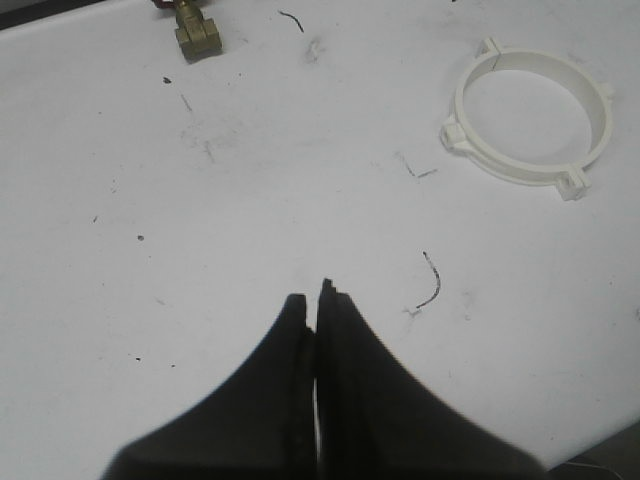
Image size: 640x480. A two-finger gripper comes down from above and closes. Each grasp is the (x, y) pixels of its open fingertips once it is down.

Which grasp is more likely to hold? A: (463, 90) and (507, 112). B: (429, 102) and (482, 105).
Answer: B

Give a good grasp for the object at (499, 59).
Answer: [[577, 135], [618, 151]]

